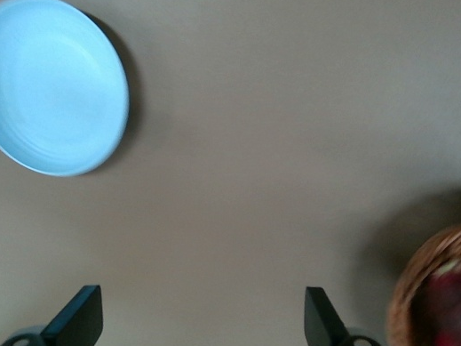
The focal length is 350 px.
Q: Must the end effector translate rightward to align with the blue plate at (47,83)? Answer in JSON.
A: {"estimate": false}
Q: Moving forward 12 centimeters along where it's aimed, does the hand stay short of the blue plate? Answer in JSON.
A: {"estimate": true}
